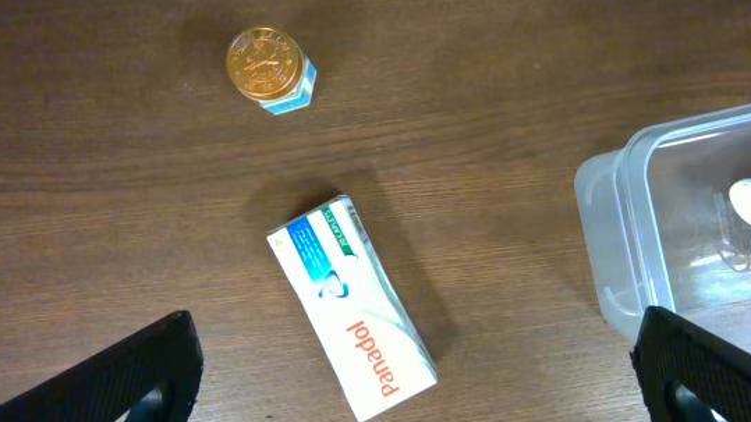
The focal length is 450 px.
Quick check: width of the gold lid @ (264,59) (centimeters)?
Answer: 3.9
